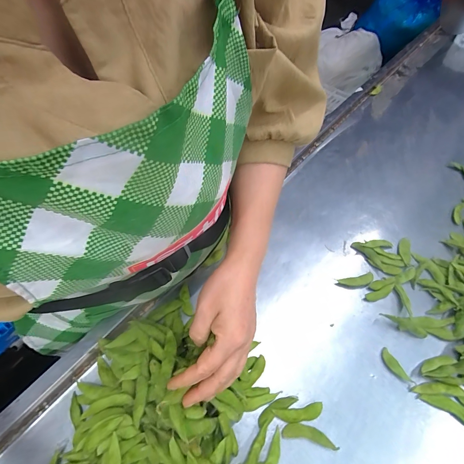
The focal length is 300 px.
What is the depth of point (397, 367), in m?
0.37
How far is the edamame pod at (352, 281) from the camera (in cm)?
44.1
